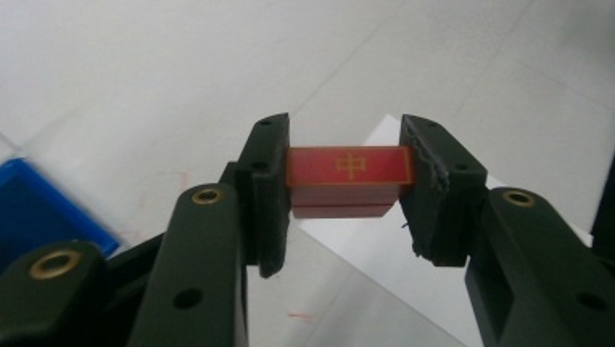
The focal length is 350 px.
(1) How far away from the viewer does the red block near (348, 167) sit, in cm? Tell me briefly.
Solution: Roughly 10.0 cm.
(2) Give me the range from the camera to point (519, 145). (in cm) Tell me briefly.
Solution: Roughly 24.1 cm from the viewpoint.
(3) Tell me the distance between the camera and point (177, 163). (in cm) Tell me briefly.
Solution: About 22.1 cm from the camera.
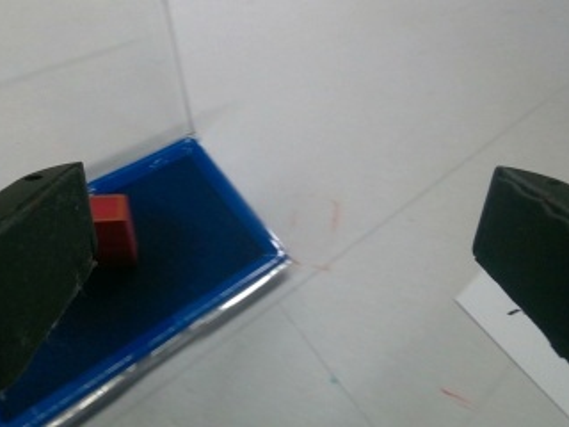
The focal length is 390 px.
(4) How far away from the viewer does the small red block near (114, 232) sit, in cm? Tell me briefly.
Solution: Roughly 13.3 cm.
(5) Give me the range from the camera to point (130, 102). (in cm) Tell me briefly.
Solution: Roughly 22.4 cm from the viewpoint.
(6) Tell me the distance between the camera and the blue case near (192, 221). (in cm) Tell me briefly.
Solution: About 17.9 cm from the camera.
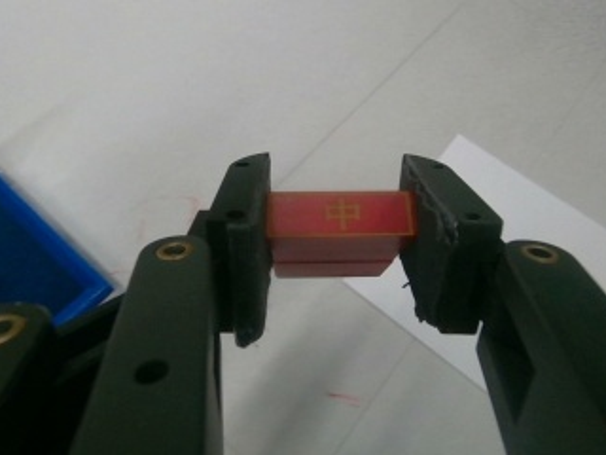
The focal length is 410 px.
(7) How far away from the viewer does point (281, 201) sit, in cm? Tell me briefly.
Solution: Roughly 10.0 cm.
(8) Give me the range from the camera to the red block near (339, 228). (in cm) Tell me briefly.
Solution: Roughly 9.9 cm from the viewpoint.
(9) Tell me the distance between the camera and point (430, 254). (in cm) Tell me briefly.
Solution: About 9.2 cm from the camera.
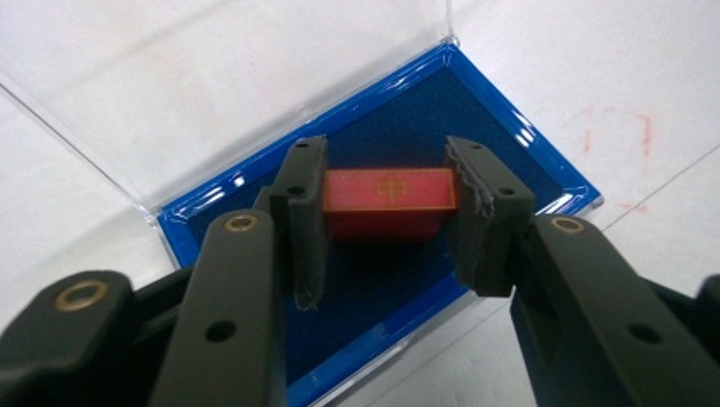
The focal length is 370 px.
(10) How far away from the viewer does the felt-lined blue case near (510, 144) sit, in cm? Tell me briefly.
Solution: Roughly 13.4 cm.
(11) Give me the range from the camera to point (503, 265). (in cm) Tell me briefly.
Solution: Roughly 8.6 cm from the viewpoint.
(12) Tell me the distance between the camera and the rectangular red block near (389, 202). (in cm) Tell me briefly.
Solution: About 9.8 cm from the camera.
